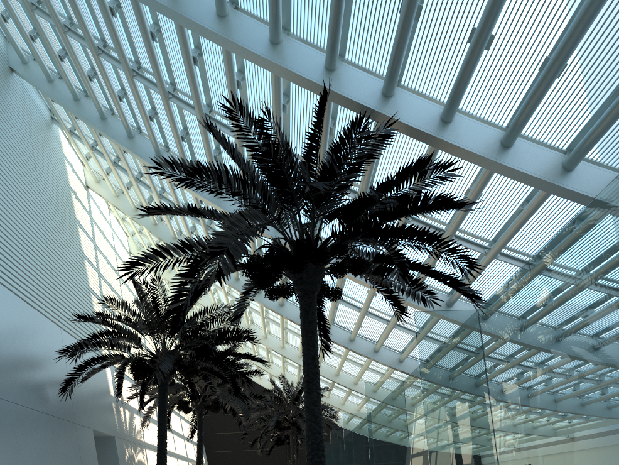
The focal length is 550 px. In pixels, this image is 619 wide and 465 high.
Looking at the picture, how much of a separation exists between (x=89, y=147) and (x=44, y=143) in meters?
1.49

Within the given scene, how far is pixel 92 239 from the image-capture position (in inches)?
796

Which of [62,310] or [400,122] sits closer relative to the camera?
[400,122]

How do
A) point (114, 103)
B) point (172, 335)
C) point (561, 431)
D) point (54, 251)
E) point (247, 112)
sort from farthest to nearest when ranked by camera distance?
point (54, 251), point (114, 103), point (172, 335), point (247, 112), point (561, 431)

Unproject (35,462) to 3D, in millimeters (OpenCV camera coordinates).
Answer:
(-5350, 4428, 10072)

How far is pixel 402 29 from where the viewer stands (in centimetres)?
763

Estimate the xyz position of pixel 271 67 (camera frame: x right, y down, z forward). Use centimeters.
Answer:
(-58, -248, 904)

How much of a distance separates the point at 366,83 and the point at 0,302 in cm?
814

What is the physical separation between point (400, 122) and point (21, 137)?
11.5 m

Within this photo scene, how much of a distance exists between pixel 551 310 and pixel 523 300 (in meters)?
0.36

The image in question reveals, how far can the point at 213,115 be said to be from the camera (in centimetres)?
1260

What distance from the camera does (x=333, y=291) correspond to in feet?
27.8

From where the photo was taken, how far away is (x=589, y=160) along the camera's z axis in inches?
334

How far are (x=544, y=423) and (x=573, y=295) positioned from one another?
2.69 ft

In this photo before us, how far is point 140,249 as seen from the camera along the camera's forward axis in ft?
89.6

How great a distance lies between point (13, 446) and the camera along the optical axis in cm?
944

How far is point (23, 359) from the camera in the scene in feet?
36.3

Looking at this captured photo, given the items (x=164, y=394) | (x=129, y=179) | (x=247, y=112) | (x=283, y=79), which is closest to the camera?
(x=247, y=112)

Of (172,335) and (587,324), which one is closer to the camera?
(587,324)

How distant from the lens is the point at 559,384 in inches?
116

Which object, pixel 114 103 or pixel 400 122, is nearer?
pixel 400 122

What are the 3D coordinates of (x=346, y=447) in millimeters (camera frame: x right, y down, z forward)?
(639, 3699, 9016)

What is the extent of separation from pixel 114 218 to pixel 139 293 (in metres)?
14.2
